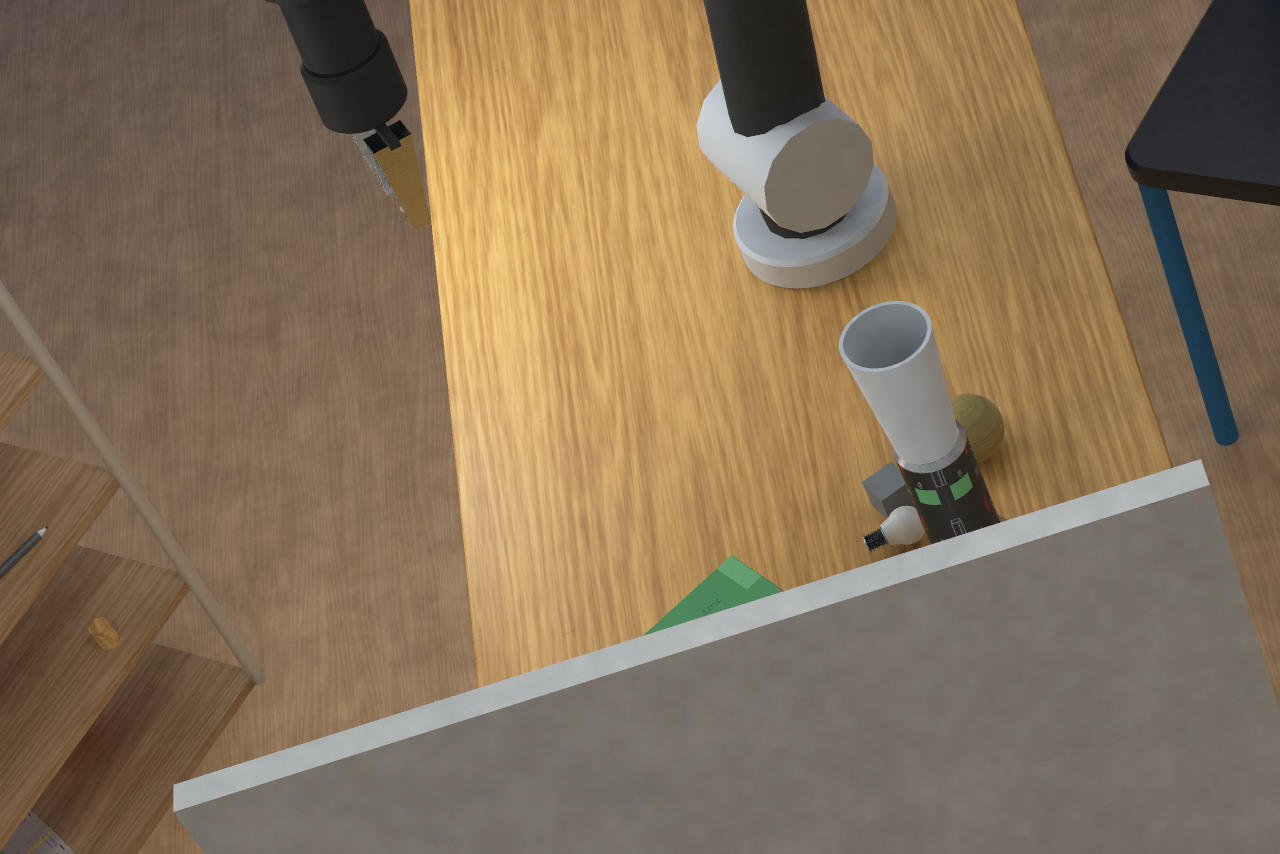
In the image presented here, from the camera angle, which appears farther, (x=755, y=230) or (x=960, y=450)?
(x=755, y=230)

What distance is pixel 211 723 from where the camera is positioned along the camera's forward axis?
3915 mm

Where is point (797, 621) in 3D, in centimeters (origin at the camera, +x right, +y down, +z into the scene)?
(8.7, 10.7, 173.1)

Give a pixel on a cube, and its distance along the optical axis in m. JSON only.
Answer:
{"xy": [887, 490], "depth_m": 2.519}

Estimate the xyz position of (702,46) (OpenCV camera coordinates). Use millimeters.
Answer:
(60, -367, 3030)

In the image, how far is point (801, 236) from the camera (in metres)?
2.74

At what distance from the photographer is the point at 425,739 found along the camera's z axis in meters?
1.76

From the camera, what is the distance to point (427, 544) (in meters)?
4.02

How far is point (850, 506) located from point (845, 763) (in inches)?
29.67

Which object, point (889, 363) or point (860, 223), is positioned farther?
point (860, 223)

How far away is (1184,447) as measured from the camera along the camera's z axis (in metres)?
3.71

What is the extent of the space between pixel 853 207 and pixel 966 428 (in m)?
0.32

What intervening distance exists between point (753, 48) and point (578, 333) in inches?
13.52

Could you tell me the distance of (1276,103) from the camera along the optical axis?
3.38 metres

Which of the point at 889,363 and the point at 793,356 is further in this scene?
the point at 793,356

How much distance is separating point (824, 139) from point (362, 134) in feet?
1.31

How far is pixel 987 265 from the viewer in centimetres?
269.7

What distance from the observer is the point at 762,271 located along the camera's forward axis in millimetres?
2759
